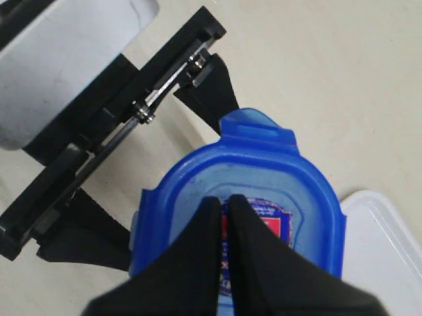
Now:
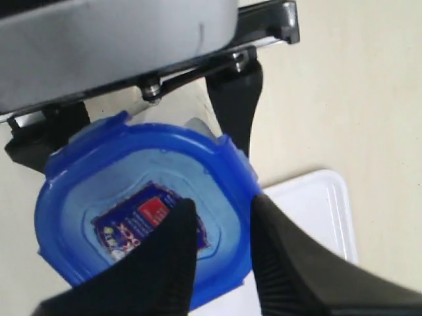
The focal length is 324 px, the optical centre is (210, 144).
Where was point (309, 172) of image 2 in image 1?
[342, 200]
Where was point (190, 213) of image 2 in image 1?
on the gripper
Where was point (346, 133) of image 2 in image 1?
[366, 146]
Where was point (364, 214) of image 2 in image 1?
out of view
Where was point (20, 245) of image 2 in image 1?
out of view
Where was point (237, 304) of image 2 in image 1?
out of view
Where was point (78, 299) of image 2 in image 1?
on the gripper
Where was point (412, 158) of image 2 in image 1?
out of view
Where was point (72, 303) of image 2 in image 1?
on the gripper
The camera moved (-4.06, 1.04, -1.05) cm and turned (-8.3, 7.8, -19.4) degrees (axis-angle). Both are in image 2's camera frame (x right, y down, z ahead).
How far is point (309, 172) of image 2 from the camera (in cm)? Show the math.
In image 1: (342, 200)
Lens distortion: small
Without the rotation = (342, 200) rotated by (8.3, -7.8, 19.4) degrees = (275, 183)
Disparity in x = 275 - 309 = -34 px
Pixels from centre = 275 - 210 = 65 px
Depth = (focal length * move right - pixels from centre * move ahead) / disparity = (324 * (-4.06) - 65 * (-1.05)) / (-34) = (-1315.44 - (-68.25)) / (-34) = -1247.19 / (-34) = 36.7 cm
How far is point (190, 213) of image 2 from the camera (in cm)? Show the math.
In image 1: it moves with the camera, so can't triangulate
Estimated depth: about 10.1 cm
